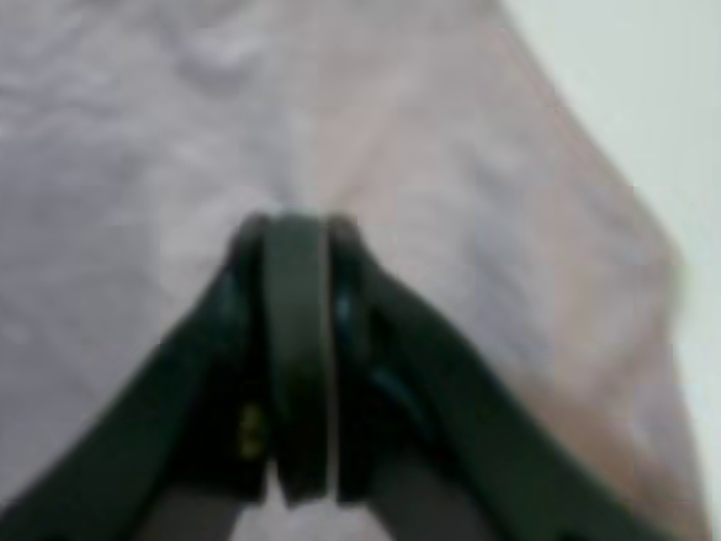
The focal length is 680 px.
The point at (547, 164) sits 17 cm from the camera.
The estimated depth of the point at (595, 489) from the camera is 7 cm.
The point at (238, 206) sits 18 cm from the camera.
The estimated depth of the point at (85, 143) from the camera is 19 cm.
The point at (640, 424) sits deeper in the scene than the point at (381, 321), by 8 cm.
